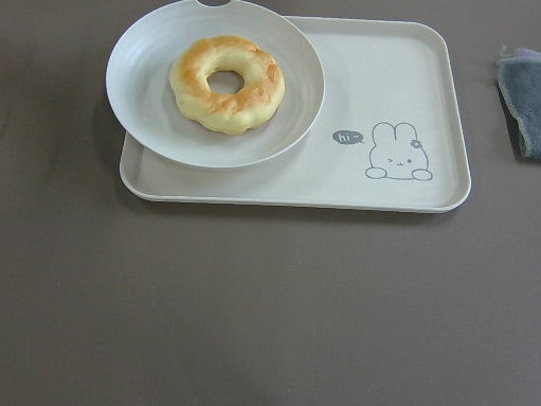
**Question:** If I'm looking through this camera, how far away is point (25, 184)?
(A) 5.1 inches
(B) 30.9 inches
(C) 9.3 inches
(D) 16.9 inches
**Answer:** (D)

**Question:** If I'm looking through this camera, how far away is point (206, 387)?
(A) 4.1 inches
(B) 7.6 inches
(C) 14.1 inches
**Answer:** (C)

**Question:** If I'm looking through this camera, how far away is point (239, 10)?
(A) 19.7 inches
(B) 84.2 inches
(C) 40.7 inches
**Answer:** (A)

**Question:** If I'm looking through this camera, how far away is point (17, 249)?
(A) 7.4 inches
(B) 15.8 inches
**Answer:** (B)

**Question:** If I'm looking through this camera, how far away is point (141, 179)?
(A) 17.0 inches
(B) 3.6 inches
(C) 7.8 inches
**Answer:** (A)

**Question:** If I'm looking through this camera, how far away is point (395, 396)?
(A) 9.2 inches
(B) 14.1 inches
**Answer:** (B)

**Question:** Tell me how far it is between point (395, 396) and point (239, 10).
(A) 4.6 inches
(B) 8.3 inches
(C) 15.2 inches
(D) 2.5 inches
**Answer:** (C)

